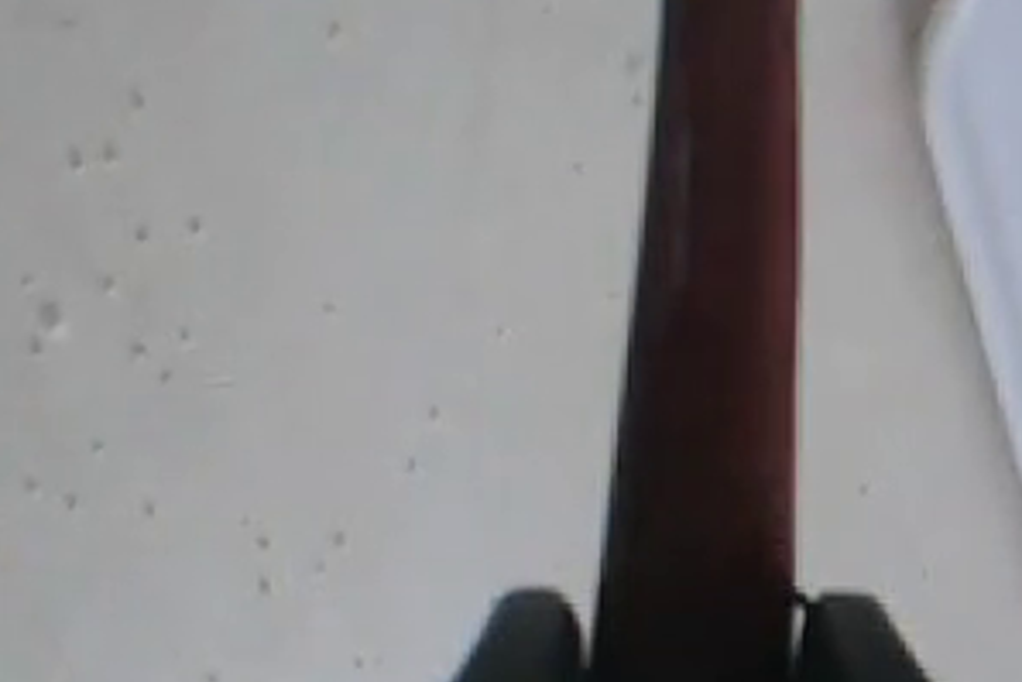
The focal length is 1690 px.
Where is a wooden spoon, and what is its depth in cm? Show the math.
Location: (697, 543)
Edges: (640, 288), (797, 295)
Size in the image = √((797 - 640)² + (295 - 288)²) = 157 px
Actual size ≈ 1.0 cm
Depth = focal length × actual size / size in the image = 1690 × 1.0 / 157 = 10.8 cm
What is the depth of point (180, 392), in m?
0.286
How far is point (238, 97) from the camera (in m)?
0.269
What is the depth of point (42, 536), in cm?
28.1
